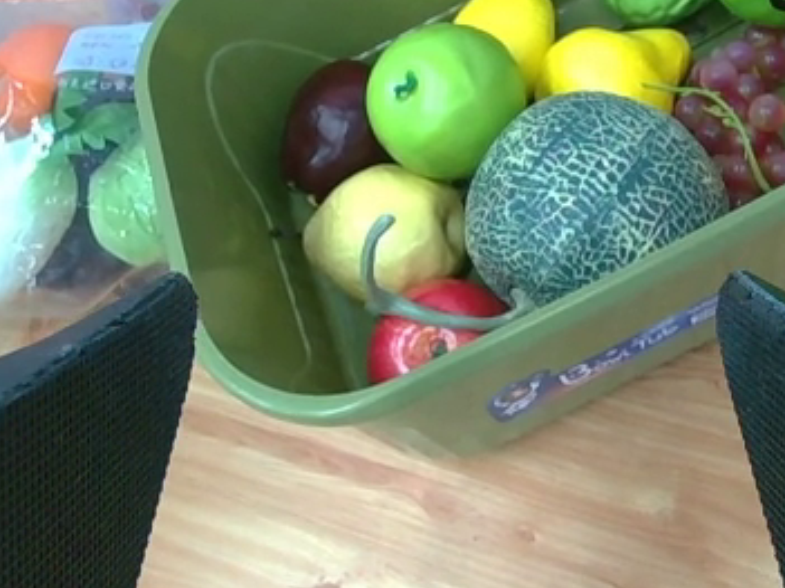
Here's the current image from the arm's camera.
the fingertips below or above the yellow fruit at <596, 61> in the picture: below
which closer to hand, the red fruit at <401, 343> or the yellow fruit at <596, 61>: red fruit
